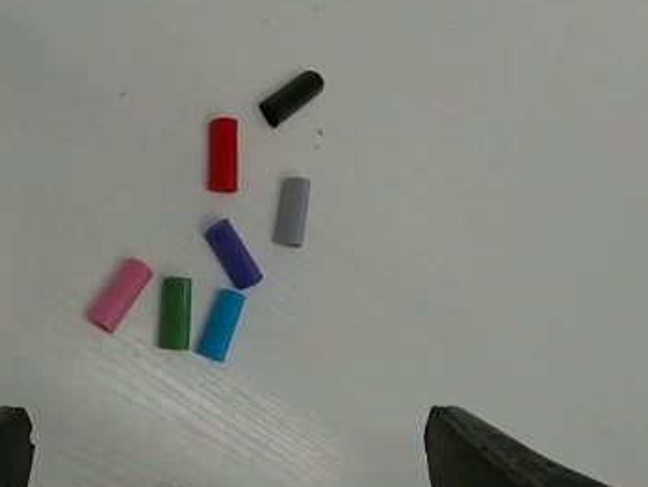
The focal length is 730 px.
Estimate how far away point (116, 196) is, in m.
0.29
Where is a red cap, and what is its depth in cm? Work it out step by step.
Pixel: (223, 155)
Opposite edges: (222, 116), (222, 192)
Apparent size = 192 - 116 = 76 px
Real size ≈ 3.2 cm
Depth = focal length * real size / apparent size = 730 * 3.2 / 76 = 30.7 cm
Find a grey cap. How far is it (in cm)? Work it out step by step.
Pixel: (292, 210)
Opposite edges: (287, 246), (297, 176)
Apparent size = sqrt((297 - 287)^2 + (246 - 176)^2) = 71 px
Real size ≈ 3.1 cm
Depth = focal length * real size / apparent size = 730 * 3.1 / 71 = 31.9 cm
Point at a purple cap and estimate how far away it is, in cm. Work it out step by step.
Pixel: (233, 253)
Opposite edges: (214, 222), (251, 286)
Apparent size = sqrt((251 - 214)^2 + (286 - 222)^2) = 74 px
Real size ≈ 3.1 cm
Depth = focal length * real size / apparent size = 730 * 3.1 / 74 = 30.6 cm
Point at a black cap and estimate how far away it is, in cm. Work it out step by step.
Pixel: (290, 97)
Opposite edges: (263, 118), (321, 76)
Apparent size = sqrt((321 - 263)^2 + (118 - 76)^2) = 72 px
Real size ≈ 3.3 cm
Depth = focal length * real size / apparent size = 730 * 3.3 / 72 = 33.5 cm
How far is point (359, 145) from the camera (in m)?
0.34
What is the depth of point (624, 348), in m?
0.45
